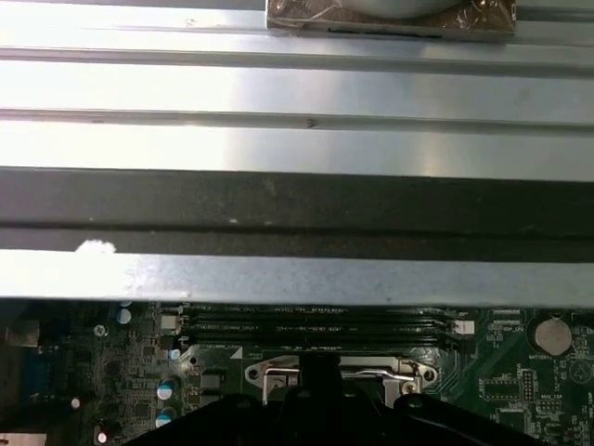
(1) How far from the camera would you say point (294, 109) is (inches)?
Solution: About 9.2in.
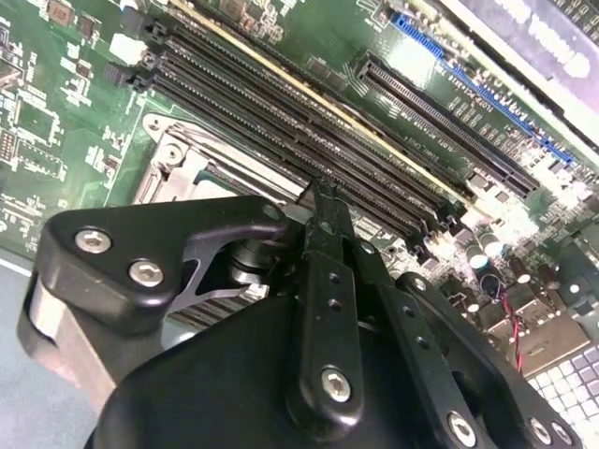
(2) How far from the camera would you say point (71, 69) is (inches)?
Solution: About 5.8in.
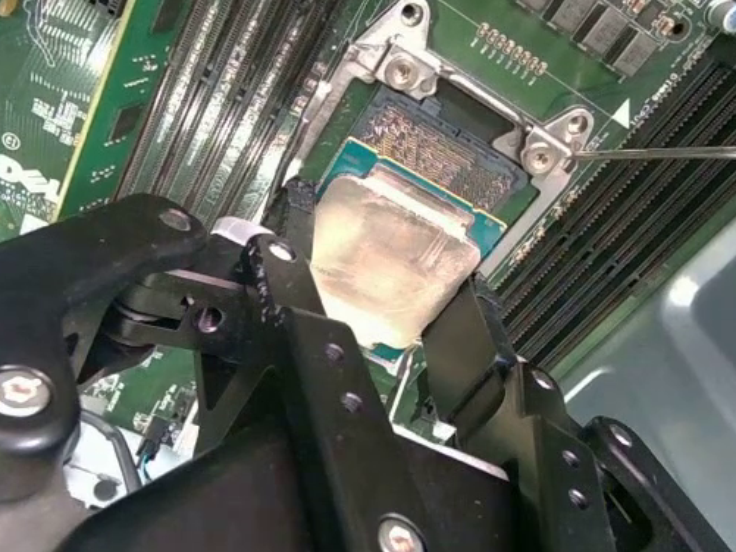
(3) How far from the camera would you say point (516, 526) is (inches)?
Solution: About 3.3in.
